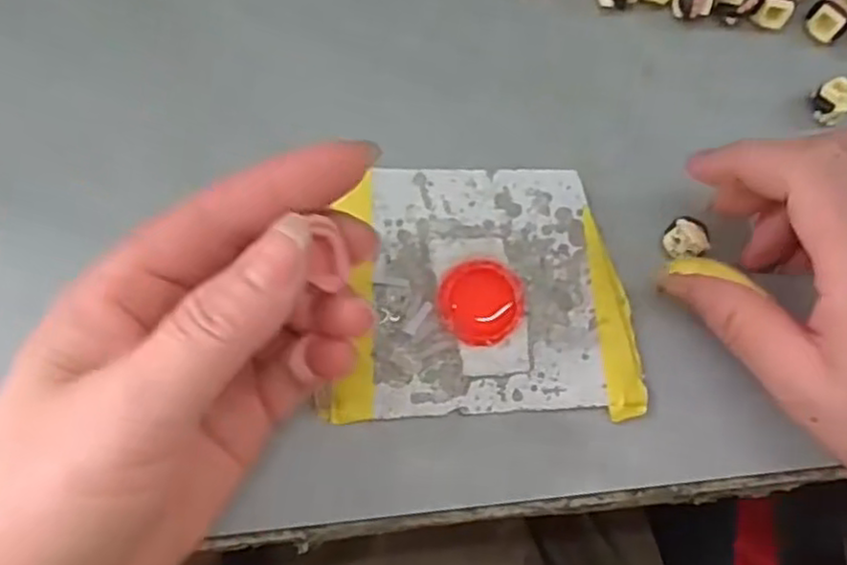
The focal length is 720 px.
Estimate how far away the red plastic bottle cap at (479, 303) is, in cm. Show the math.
Edges: (435, 303), (525, 303)
Physical size ~ 3.2 cm
Size in pixels = 525 - 435 = 90 px
Depth = focal length * physical size / size in pixels = 720 * 3.2 / 90 = 25.6 cm
